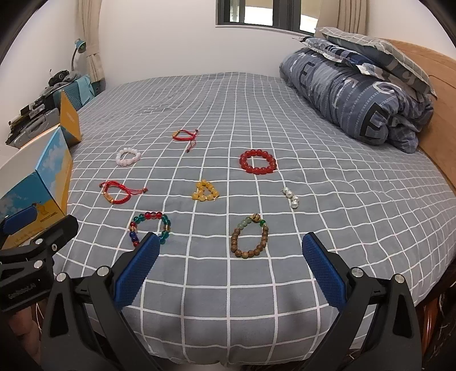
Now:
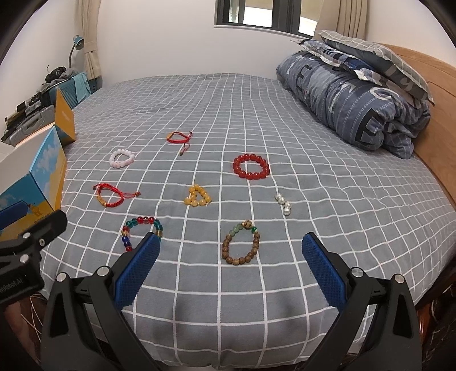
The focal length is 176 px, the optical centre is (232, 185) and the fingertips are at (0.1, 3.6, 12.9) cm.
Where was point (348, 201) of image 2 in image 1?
[355, 194]
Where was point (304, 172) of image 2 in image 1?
[311, 166]
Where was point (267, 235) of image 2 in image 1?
[275, 228]
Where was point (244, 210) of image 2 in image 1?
[252, 204]
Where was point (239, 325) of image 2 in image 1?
[249, 319]
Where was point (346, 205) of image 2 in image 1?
[353, 197]
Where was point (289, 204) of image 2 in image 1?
[297, 198]
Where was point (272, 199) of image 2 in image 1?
[280, 193]
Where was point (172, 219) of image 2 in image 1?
[180, 213]
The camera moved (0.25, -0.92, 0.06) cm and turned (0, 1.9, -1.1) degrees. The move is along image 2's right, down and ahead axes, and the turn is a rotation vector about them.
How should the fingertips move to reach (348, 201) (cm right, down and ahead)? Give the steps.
In image 1: (355, 194)
Lens distortion: too large to triangulate
Depth by eye ≈ 28.3 cm
Right of the camera ≈ 22.1 cm
Down from the camera ≈ 3.1 cm
Offset = (right, down, depth) - fingertips = (22.1, 3.1, 28.3) - (0.1, 3.6, 12.9) = (22.0, -0.5, 15.4) cm
Would the fingertips close on that exact spot? no
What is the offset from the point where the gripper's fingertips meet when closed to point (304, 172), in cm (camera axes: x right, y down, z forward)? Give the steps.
In image 1: (311, 166)
Lens distortion: small
Corrected for the turn = (311, 166) rotated by (0, -1.9, 1.1) degrees = (304, 168)
Shift in y = 168 - 172 = -4 px, too small to triangulate
Depth by eye ≈ 34.4 cm
Right of the camera ≈ 15.0 cm
Down from the camera ≈ -2.9 cm
Offset = (right, down, depth) - fingertips = (15.0, -2.9, 34.4) - (0.1, 3.6, 12.9) = (14.9, -6.5, 21.5) cm
Would the fingertips close on that exact spot? no
